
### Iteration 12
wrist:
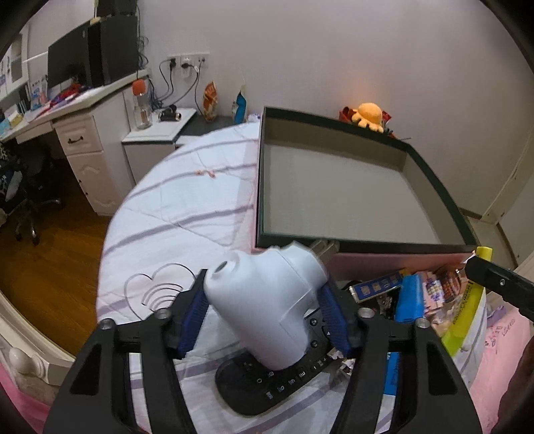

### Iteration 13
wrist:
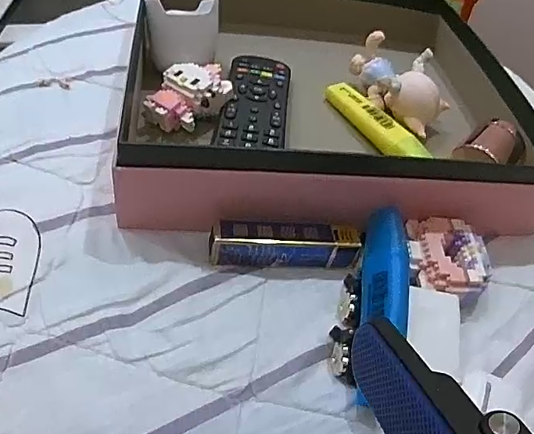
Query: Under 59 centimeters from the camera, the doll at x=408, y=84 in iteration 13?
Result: yep
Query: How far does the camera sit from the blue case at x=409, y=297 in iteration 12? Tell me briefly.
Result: Around 12.8 centimeters.
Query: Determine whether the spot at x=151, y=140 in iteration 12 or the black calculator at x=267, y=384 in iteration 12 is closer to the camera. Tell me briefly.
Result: Pretty sure it's the black calculator at x=267, y=384 in iteration 12.
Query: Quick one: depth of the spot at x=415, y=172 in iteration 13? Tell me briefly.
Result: I'd say 24.7 centimeters.
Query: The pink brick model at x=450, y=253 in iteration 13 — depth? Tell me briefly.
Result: Close to 25.6 centimeters.
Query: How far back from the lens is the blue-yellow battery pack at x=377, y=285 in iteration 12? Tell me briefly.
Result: Depth: 14.1 centimeters.
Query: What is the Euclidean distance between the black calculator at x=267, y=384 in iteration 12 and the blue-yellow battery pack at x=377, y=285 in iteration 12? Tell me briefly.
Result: roughly 11.2 centimeters
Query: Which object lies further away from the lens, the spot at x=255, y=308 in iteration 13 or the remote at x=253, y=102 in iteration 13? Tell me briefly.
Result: My answer is the remote at x=253, y=102 in iteration 13.
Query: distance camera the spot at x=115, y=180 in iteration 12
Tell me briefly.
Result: Maybe 80.8 centimeters.
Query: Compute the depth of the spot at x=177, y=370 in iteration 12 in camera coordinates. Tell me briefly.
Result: Estimated at 10.7 centimeters.
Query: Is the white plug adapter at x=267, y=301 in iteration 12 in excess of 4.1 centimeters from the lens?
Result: yep
